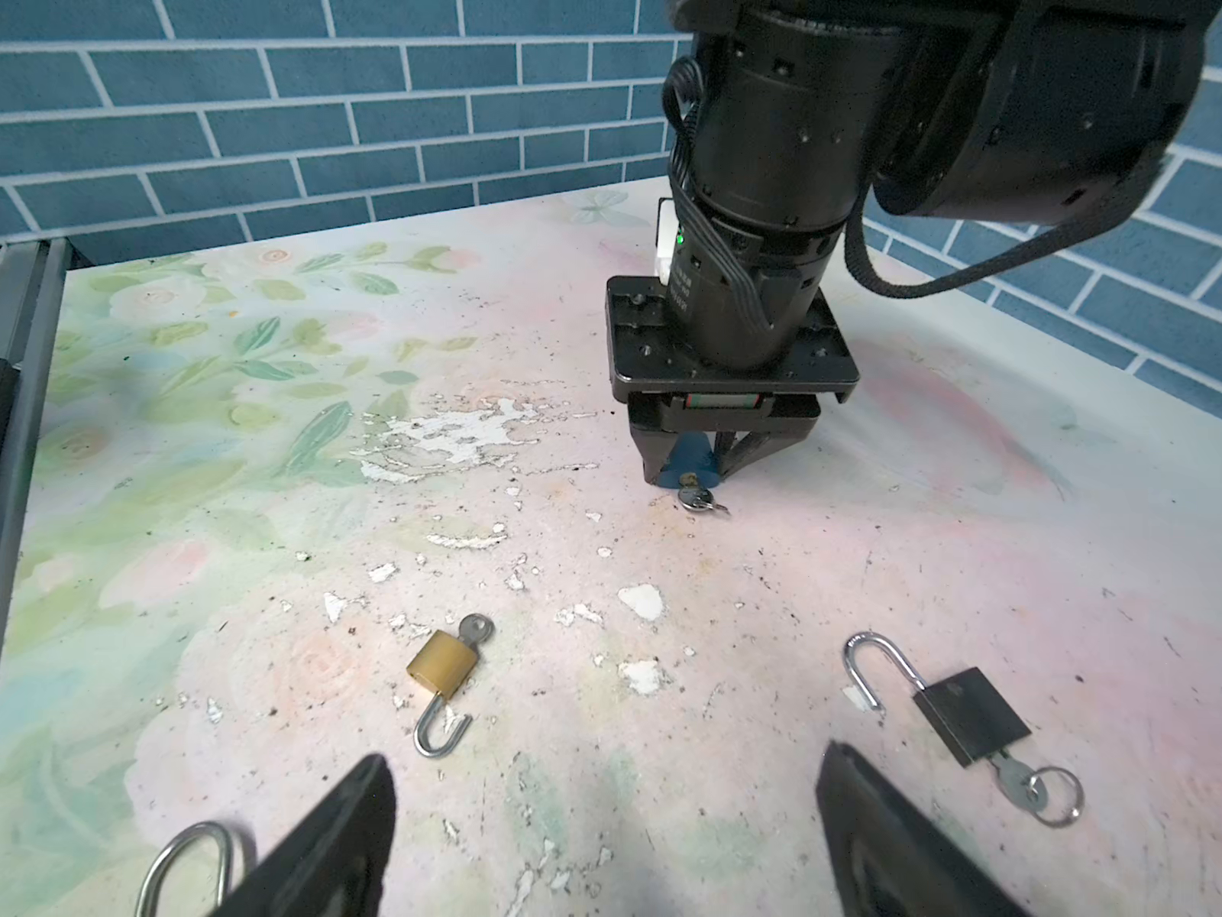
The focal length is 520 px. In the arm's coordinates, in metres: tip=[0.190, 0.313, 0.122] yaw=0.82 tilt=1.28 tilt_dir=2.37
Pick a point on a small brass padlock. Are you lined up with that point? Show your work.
Small brass padlock: at (441, 666)
Where the gripper would land, going straight down: (575, 904)
Offset right in the image ≈ -0.056 m
Offset up in the image ≈ 0.071 m
Image right, in the arm's axes = (cos(yaw), sin(yaw)) = (cos(0.82), sin(0.82)) = (0.682, 0.731)
Image up, in the arm's axes = (-sin(yaw), cos(yaw)) = (-0.731, 0.682)
Move = offset right · image right + offset up · image up = -0.056 · (0.682, 0.731) + 0.071 · (-0.731, 0.682) = (-0.090, 0.007) m
Goal = tip + move = (0.190, 0.313) + (-0.090, 0.007) = (0.100, 0.320) m
Distance to move = √((-0.090)² + 0.007²) = 0.090 m
Lined up (within 0.02 m)? 0.090 ≥ 0.02, so no
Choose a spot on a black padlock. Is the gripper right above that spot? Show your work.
Black padlock: at (971, 714)
Where the gripper would land, going straight down: (575, 904)
Offset right in the image ≈ 0.159 m
Offset up in the image ≈ 0.055 m
Image right, in the arm's axes = (cos(yaw), sin(yaw)) = (cos(0.82), sin(0.82)) = (0.682, 0.731)
Image up, in the arm's axes = (-sin(yaw), cos(yaw)) = (-0.731, 0.682)
Move = offset right · image right + offset up · image up = 0.159 · (0.682, 0.731) + 0.055 · (-0.731, 0.682) = (0.068, 0.154) m
Goal = tip + move = (0.190, 0.313) + (0.068, 0.154) = (0.258, 0.467) m
Distance to move = √(0.068² + 0.154²) = 0.168 m
Lined up (within 0.02 m)? 0.168 ≥ 0.02, so no
